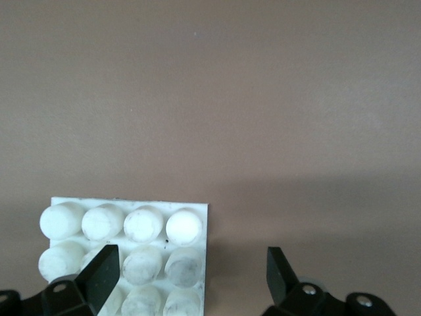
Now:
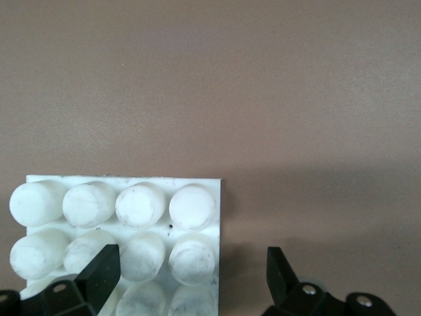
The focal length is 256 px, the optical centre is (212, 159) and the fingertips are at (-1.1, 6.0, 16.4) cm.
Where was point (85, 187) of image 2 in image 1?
[100, 210]
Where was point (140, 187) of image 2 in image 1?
[144, 211]
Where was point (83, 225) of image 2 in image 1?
[97, 240]
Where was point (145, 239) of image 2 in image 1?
[147, 251]
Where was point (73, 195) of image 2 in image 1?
[90, 216]
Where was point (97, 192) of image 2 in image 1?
[110, 214]
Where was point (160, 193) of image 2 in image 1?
[159, 215]
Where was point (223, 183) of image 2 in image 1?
[209, 207]
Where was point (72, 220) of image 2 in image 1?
[89, 235]
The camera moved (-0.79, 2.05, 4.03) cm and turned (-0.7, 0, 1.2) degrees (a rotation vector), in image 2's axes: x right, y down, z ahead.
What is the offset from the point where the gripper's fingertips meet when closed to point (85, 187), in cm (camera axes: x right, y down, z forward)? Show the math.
Same point in image 1: (100, 210)
Lens distortion: small
With the camera's turn undone = (100, 210) rotated by (0.7, 0, -1.2) degrees = (101, 209)
Disparity in y = 209 − 187 = 22 px
Pixels from centre = 209 − 159 = 50 px
Depth = (focal length × move down − pixels from centre × move ahead) / disparity = (256 × 2.05 − 50 × 4.03) / 22 = (524.8 − 201.5) / 22 = 323.3 / 22 = 14.7 cm
Right of the camera = (x − centre x) × depth / focal length = (85 − 212) × 14.7 / 256 = -7.3 cm
Down from the camera = (y − centre y) × depth / focal length = (187 − 159) × 14.7 / 256 = 1.6 cm
From the fingertips = (right, down, depth) − fingertips = (-7.3, 1.6, 14.7) − (-1.1, 6.0, 16.4) = (-6.2, -4.4, -1.7) cm
If I closed now, would that point be between the fingertips? no
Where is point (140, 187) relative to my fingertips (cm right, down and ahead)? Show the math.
Same point in image 1: (144, 211)
Lens distortion: small
With the camera's turn undone = (144, 211) rotated by (0.7, 0, -1.2) degrees = (145, 209)
Disparity in y = 209 − 187 = 22 px
Pixels from centre = 209 − 159 = 50 px
Depth = (focal length × move down − pixels from centre × move ahead) / disparity = (256 × 2.05 − 50 × 4.03) / 22 = (524.8 − 201.5) / 22 = 323.3 / 22 = 14.7 cm
Right of the camera = (x − centre x) × depth / focal length = (140 − 212) × 14.7 / 256 = -4.1 cm
Down from the camera = (y − centre y) × depth / focal length = (187 − 159) × 14.7 / 256 = 1.6 cm
From the fingertips = (right, down, depth) − fingertips = (-4.1, 1.6, 14.7) − (-1.1, 6.0, 16.4) = (-3.0, -4.4, -1.7) cm
If I closed now, would that point be between the fingertips? no
